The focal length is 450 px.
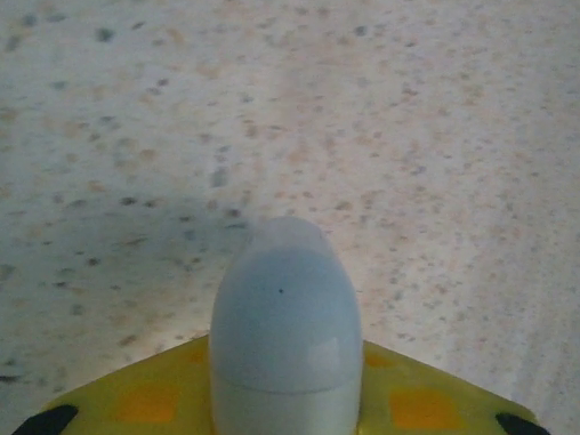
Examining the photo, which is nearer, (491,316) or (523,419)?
(523,419)

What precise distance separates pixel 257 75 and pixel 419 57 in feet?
0.221

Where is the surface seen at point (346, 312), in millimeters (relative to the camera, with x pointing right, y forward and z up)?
(8, 63, -13)

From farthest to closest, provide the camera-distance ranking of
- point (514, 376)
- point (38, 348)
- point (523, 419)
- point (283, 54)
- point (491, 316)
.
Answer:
point (514, 376)
point (491, 316)
point (283, 54)
point (38, 348)
point (523, 419)

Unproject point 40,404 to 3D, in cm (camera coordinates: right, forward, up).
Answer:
(-5.0, 8.8, -3.7)

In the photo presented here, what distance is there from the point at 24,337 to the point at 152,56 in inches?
2.41

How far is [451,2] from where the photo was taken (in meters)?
0.154

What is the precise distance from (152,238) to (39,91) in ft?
0.121

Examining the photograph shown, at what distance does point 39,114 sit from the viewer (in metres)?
0.080

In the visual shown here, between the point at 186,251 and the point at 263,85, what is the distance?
45 mm

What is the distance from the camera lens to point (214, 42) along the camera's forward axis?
0.099 metres

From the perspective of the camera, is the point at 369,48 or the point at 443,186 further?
the point at 443,186

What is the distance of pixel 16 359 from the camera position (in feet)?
0.275

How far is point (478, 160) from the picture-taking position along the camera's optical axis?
0.596 feet

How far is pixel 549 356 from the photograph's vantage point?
267 millimetres

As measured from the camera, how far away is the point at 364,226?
0.468 ft

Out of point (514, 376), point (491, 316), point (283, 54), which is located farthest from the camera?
point (514, 376)

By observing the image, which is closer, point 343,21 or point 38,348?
point 38,348

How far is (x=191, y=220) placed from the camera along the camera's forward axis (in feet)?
0.337

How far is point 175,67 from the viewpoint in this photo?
0.310ft

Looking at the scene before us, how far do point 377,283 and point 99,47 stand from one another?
11.0cm

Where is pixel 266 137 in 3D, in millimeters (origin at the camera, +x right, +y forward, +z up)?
(-6, 113, 20)

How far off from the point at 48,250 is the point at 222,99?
4.9cm
